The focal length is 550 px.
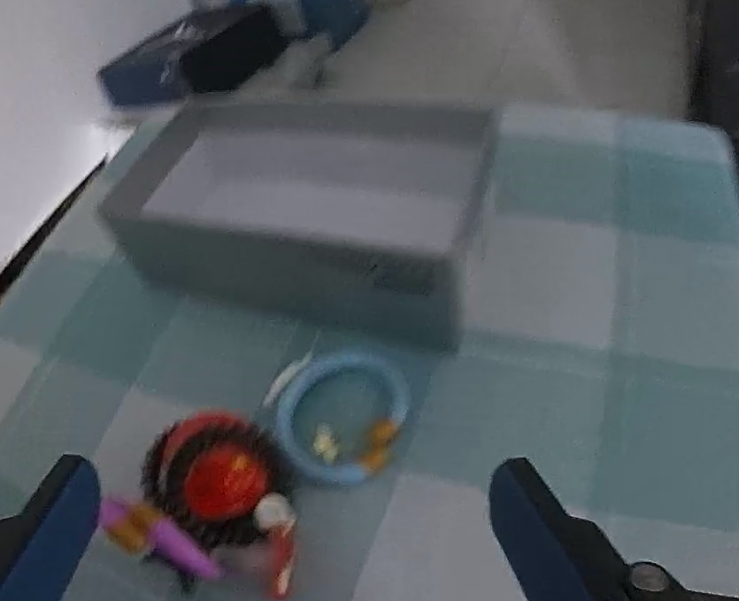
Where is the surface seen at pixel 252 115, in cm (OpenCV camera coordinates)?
(-6.4, -10.5, 29.2)

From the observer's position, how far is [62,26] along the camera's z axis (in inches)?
35.25

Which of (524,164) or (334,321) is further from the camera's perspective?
(524,164)

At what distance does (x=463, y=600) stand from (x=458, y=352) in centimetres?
10.6

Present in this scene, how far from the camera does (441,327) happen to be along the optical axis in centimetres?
22.4

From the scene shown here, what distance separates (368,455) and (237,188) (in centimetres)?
19.4

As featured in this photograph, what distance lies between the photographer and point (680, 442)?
0.626ft

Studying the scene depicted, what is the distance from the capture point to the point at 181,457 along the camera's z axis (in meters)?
0.187

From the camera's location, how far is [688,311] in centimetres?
22.6

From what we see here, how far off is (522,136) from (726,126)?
0.229 m

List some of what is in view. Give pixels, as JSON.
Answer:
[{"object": "ring bracelet", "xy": [342, 418]}]

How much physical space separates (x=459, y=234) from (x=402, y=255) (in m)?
0.025

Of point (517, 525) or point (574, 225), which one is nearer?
point (517, 525)

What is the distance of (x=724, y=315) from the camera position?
0.722 feet

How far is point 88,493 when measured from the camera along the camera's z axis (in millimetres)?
91

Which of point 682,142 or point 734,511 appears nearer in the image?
point 734,511

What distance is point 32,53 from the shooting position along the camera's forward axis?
0.852m

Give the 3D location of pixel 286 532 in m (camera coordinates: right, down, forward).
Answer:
(-0.029, 0.085, 0.186)
